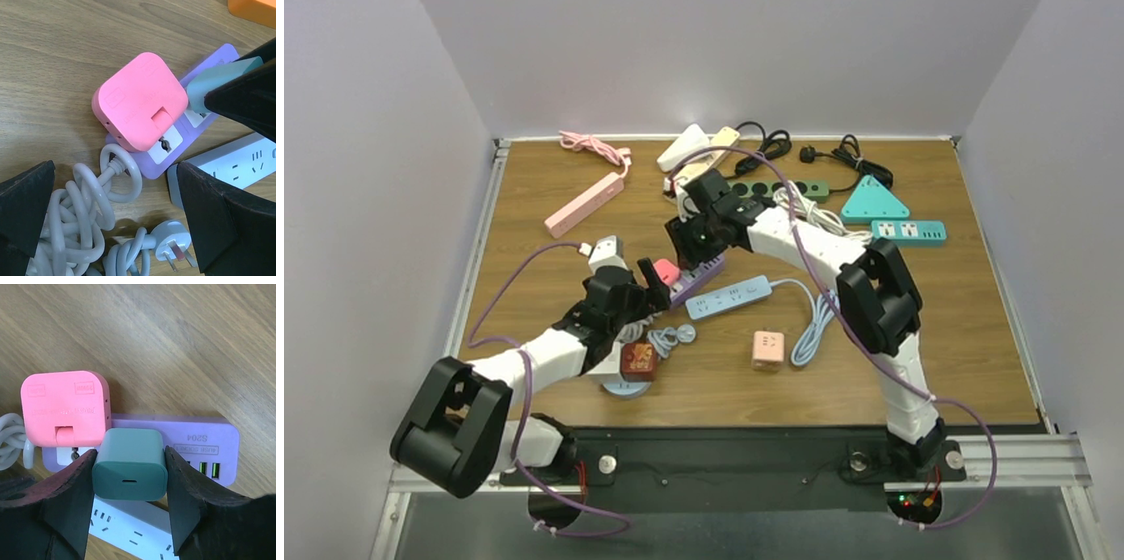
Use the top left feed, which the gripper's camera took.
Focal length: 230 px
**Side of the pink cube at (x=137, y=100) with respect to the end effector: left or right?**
For the pink cube at (x=137, y=100), it's right.

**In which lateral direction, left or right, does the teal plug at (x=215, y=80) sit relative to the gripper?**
Hmm, right.

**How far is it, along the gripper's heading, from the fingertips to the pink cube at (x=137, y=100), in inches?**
Roughly 1.5 in.

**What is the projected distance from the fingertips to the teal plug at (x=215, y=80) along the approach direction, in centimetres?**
Something like 5.0 cm.

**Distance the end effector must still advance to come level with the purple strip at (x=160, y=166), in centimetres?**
It's 1.5 cm.

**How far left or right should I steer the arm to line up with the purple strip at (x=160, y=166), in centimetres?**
Close to 3.4 cm to the right.

